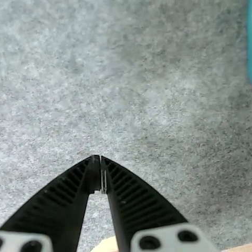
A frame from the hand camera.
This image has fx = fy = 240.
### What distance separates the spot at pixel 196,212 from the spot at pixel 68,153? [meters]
Approx. 0.13 m.

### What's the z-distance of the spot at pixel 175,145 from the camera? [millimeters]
Approx. 190 mm.

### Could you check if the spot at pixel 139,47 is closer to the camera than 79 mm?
No.

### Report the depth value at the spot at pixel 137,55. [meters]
Approx. 0.16 m.

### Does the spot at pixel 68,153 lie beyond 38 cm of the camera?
No.

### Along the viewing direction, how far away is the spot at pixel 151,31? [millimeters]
Approx. 149 mm.

